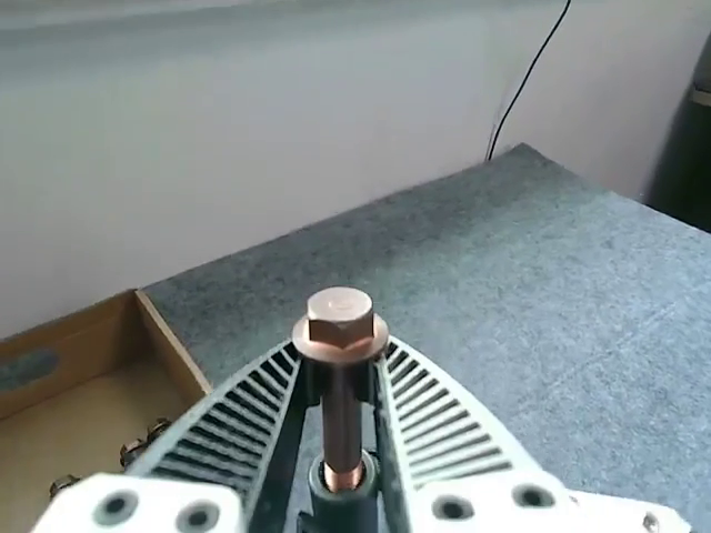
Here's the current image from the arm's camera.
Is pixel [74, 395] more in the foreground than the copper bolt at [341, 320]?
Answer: no
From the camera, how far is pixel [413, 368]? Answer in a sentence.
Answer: Pixel [413, 368] sits about 11 centimeters away.
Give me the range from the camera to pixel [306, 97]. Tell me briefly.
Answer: About 47 centimeters from the camera.
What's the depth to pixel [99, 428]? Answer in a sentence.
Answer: The depth is 33 centimeters.
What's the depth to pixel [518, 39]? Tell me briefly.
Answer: Around 60 centimeters.
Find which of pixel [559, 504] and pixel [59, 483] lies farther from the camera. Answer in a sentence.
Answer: Pixel [59, 483] is farther.
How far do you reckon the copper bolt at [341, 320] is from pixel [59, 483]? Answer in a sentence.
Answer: My estimate is 28 centimeters.
